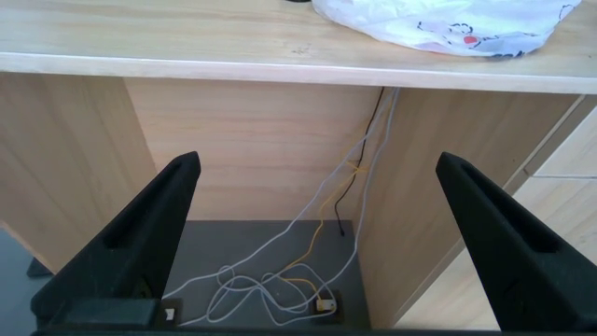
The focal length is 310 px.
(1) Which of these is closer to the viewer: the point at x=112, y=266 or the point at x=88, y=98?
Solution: The point at x=112, y=266
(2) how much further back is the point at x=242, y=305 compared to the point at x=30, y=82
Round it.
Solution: 53 centimeters
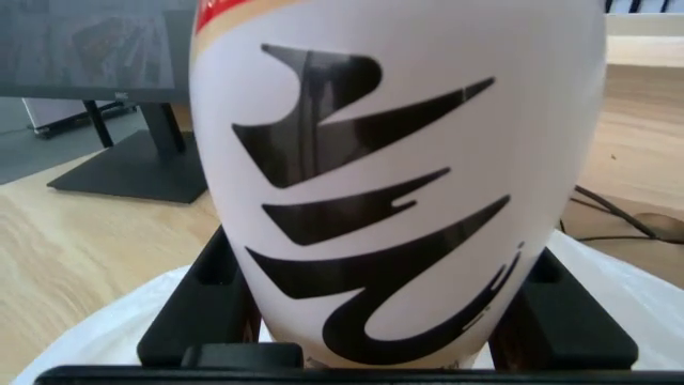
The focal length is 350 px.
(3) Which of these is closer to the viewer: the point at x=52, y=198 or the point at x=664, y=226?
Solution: The point at x=664, y=226
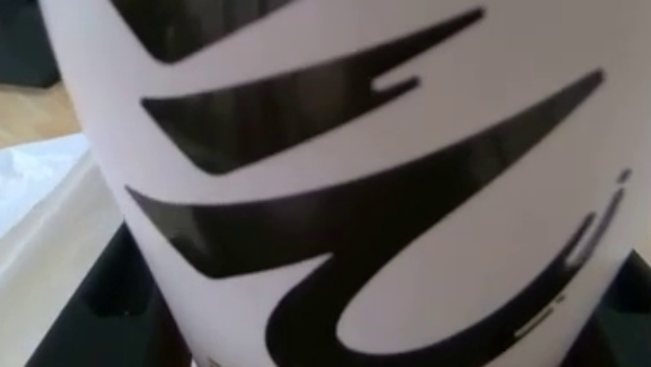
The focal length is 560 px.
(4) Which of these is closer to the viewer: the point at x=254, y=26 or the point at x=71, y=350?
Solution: The point at x=254, y=26
